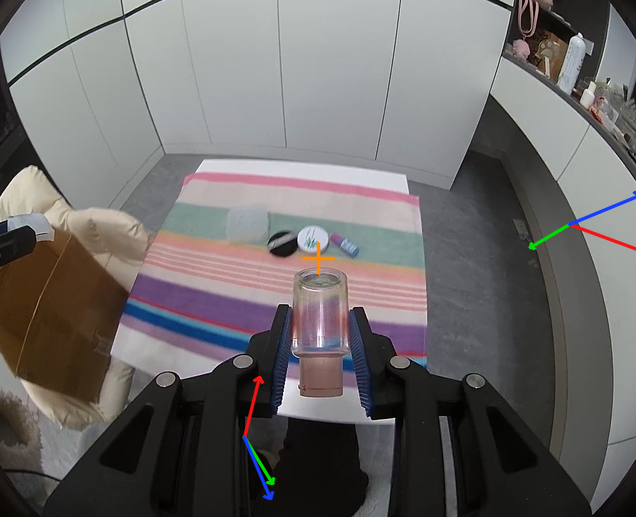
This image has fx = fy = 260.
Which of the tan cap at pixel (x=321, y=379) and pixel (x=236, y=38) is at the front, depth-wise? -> the tan cap at pixel (x=321, y=379)
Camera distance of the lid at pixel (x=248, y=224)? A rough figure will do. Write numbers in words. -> forty-seven centimetres
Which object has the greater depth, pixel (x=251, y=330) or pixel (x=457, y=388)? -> pixel (x=251, y=330)
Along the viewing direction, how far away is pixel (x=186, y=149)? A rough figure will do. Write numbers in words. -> one hundred thirty-eight centimetres
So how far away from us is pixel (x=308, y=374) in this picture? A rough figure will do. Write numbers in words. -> eleven centimetres
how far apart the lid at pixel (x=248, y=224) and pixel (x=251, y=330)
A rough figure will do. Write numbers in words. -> twenty centimetres
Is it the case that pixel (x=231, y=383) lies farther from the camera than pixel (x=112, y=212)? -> no
